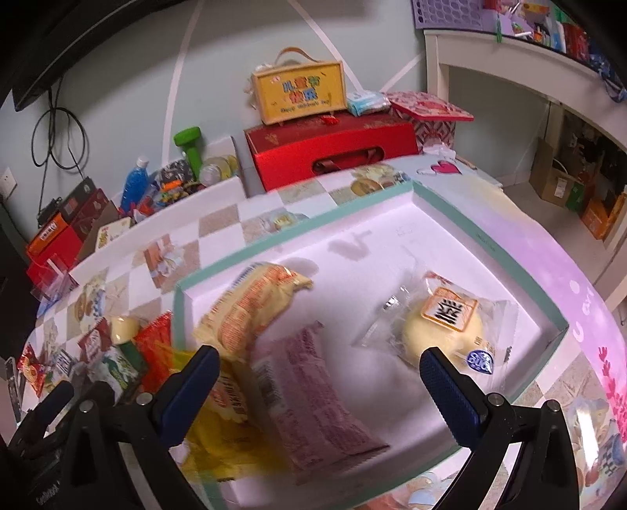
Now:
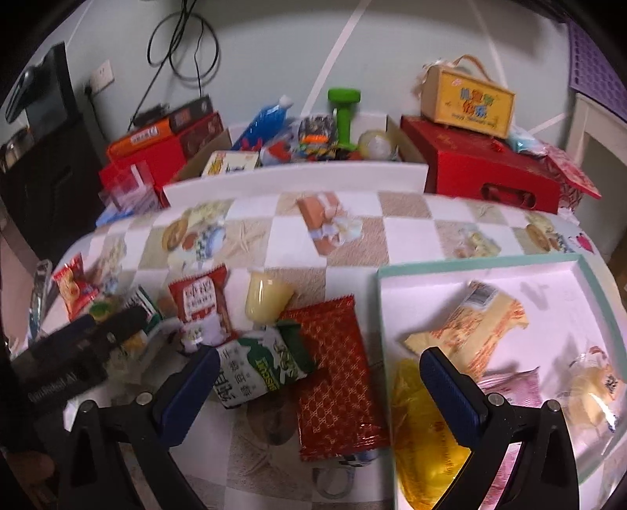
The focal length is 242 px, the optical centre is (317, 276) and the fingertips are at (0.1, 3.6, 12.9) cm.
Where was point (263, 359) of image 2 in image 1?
[114, 369]
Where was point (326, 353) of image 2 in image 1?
[153, 355]
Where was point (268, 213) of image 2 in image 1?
[128, 268]
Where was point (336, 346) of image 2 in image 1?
[158, 349]
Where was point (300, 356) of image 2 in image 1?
[135, 361]
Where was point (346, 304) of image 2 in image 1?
[165, 318]
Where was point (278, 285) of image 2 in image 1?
[127, 320]
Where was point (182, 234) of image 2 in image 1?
[84, 305]
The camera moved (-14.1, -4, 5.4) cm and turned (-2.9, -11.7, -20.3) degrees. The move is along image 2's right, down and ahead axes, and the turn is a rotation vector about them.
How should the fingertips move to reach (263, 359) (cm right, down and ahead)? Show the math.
Same point in image 1: (114, 369)
Lens distortion: too large to triangulate
Depth ≈ 14.4 cm
Right of the camera ≈ -3.4 cm
Down from the camera ≈ 5.2 cm
From the fingertips = (right, down, depth) − fingertips = (-3.4, 5.2, 14.4) − (0.1, 3.6, 12.9) = (-3.5, 1.6, 1.5) cm
Would closing now pinch that exact spot? no
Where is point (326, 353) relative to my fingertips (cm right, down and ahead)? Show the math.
Same point in image 1: (153, 355)
Lens distortion: too large to triangulate
Depth ≈ 16.9 cm
Right of the camera = (x − centre x) × depth ÷ focal length = (326 − 317) × 16.9 ÷ 242 = 0.6 cm
Down from the camera = (y − centre y) × depth ÷ focal length = (353 − 276) × 16.9 ÷ 242 = 5.4 cm
From the fingertips = (right, down, depth) − fingertips = (0.6, 5.4, 16.9) − (0.1, 3.6, 12.9) = (0.5, 1.8, 4.0) cm
Would closing now pinch that exact spot? no
